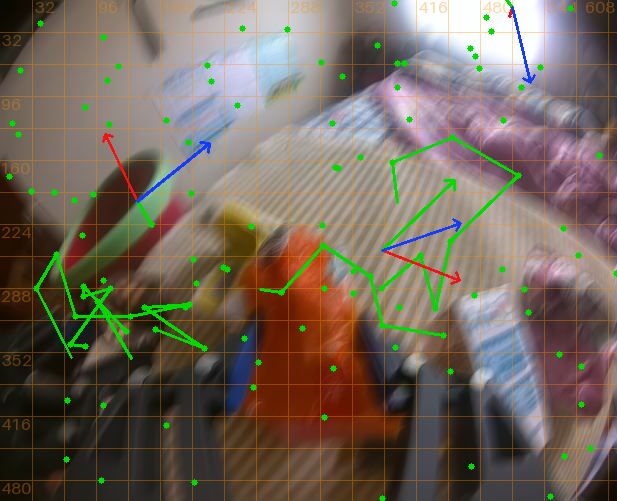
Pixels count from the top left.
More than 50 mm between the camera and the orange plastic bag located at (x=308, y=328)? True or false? True
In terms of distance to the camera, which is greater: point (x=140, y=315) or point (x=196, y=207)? point (x=196, y=207)
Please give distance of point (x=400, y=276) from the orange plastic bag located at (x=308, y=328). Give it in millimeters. 95
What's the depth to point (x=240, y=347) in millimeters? 86
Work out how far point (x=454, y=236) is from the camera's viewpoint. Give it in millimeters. 173
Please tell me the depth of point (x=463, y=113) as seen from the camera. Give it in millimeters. 767
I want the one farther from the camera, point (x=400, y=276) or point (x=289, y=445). point (x=400, y=276)
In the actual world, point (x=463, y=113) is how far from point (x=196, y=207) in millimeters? 1162
